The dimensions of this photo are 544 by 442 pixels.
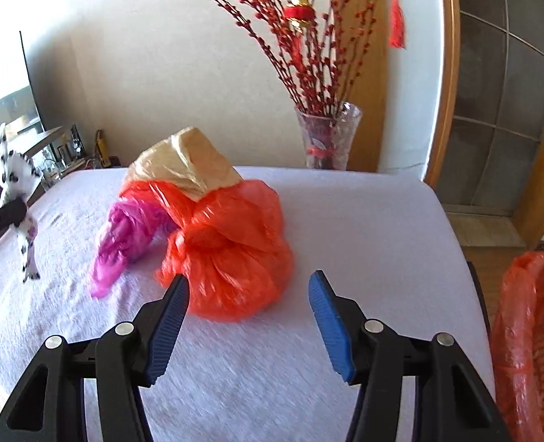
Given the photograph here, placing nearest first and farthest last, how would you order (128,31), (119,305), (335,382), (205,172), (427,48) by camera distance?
1. (335,382)
2. (119,305)
3. (205,172)
4. (427,48)
5. (128,31)

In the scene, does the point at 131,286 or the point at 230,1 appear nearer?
the point at 131,286

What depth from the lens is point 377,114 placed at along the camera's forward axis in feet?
2.357

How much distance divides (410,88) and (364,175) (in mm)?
570

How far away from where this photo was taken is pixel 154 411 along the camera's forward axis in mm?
129

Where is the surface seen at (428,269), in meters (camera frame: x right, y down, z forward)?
(0.153, 0.047, 0.213)

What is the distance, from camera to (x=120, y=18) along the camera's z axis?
0.588 m

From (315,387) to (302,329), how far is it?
4.8 cm

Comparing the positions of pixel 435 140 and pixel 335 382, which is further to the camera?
pixel 435 140

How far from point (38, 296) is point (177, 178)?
0.221 metres

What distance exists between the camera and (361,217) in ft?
0.903

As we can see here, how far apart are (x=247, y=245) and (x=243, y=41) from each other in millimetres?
727

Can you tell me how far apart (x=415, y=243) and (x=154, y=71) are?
0.942 meters

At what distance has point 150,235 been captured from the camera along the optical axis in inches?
9.23

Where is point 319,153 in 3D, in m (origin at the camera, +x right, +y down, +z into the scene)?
(0.097, -0.134, 0.499)

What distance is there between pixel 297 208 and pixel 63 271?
11.43 inches

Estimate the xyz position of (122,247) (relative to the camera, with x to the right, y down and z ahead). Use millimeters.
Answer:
(-146, 27, 221)

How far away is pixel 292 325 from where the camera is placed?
186mm

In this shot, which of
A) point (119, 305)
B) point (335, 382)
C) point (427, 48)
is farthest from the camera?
point (427, 48)

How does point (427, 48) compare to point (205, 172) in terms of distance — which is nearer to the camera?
point (205, 172)

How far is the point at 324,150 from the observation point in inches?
19.24

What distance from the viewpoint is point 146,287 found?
216mm

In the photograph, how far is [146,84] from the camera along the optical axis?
77.6cm
